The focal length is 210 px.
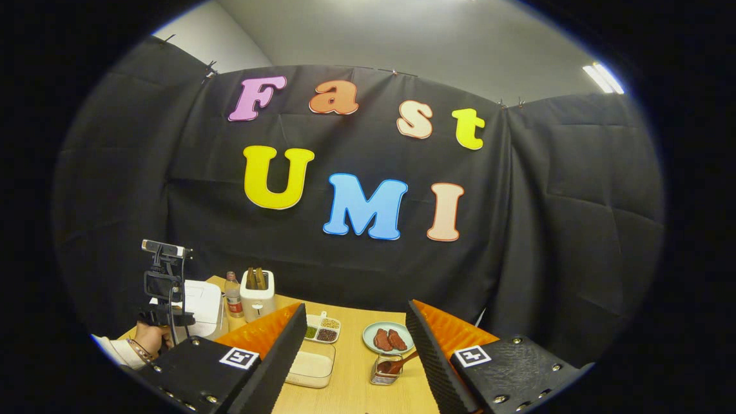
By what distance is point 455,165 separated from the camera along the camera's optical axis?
0.961m

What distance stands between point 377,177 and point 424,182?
0.221 meters

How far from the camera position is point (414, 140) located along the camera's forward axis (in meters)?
0.927

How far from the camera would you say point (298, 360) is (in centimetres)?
42.6

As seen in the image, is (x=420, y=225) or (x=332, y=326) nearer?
(x=332, y=326)

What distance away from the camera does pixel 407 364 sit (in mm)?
476

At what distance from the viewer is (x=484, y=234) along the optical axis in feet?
3.164

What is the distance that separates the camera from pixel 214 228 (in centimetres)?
80.3

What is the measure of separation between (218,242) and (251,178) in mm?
405

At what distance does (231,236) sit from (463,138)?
1291 millimetres

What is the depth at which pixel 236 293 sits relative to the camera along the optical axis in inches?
21.81

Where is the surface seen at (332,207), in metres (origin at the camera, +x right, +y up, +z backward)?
(-0.155, -0.001, -0.890)

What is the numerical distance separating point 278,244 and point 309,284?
0.867 ft

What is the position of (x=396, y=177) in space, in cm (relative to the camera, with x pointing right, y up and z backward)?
(13.0, 15.0, -92.1)

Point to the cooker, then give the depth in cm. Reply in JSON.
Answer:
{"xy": [202, 302], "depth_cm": 39.0}

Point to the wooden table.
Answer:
(342, 401)

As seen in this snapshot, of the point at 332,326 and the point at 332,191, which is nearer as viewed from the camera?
the point at 332,326

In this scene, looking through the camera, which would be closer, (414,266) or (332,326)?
(332,326)

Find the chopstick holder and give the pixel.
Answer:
(383, 380)

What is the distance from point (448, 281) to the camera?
0.953 meters
